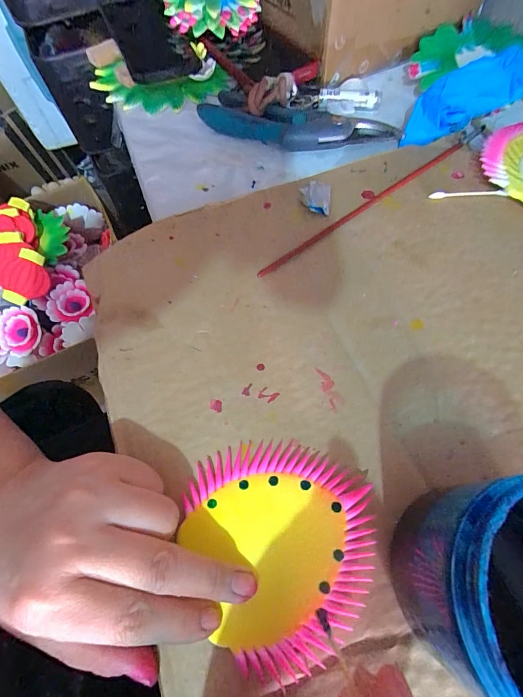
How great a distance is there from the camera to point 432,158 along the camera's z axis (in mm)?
302

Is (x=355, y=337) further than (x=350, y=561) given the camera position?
Yes

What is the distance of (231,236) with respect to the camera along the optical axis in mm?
275

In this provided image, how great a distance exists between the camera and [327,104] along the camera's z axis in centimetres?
34.0

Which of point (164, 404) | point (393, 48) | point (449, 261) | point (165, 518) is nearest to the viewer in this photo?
point (165, 518)

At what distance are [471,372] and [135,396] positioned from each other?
219 millimetres

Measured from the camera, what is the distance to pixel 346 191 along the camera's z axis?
0.938ft

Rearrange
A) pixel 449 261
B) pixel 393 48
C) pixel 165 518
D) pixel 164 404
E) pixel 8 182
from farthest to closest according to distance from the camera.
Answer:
pixel 8 182 → pixel 393 48 → pixel 449 261 → pixel 164 404 → pixel 165 518

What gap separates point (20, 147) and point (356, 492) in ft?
4.369

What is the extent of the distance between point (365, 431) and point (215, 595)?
0.380 feet

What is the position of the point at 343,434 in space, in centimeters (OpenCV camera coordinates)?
(5.0, 5.2, 20.0)

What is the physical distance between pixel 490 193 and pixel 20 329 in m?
0.765

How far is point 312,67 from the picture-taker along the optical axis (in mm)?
335

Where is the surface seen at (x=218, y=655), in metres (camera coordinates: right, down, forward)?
(-0.021, 0.148, 0.159)

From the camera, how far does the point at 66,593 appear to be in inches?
5.16

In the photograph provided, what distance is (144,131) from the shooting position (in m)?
0.353

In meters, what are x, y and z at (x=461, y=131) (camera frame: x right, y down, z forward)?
(0.188, -0.205, 0.311)

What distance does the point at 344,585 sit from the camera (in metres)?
0.163

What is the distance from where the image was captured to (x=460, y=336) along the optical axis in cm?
22.2

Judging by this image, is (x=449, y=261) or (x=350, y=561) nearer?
(x=350, y=561)

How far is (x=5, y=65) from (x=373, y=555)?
44.86 inches

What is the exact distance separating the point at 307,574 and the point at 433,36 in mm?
498

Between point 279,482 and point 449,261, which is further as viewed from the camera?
point 449,261
